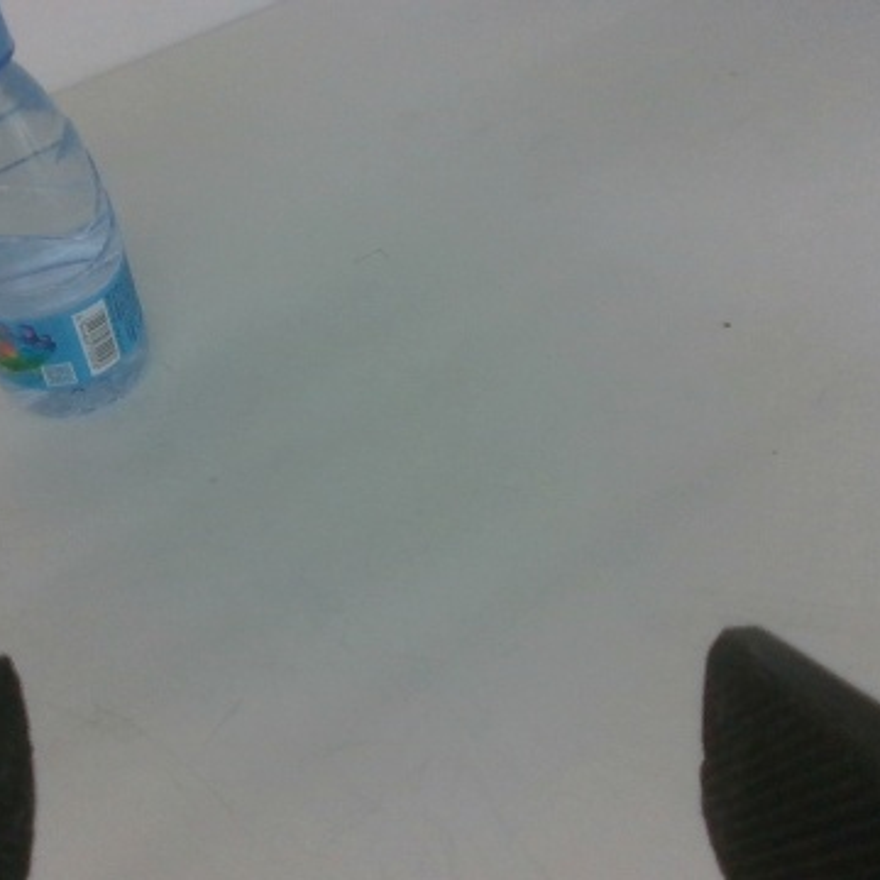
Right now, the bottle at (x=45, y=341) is 328 millimetres from the gripper tips.
